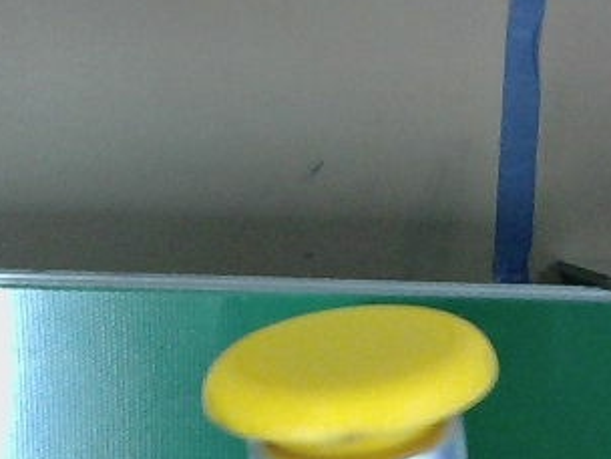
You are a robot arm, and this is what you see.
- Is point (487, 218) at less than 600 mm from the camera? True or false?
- True
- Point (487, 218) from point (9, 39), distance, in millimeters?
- About 142 mm, straight-line.
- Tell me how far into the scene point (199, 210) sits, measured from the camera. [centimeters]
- Its depth is about 26.2 cm.
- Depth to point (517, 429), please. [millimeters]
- It's roughly 191 mm from the lens.
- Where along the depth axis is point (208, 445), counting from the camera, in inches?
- Maybe 7.7 in.
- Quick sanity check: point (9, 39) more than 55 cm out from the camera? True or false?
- False
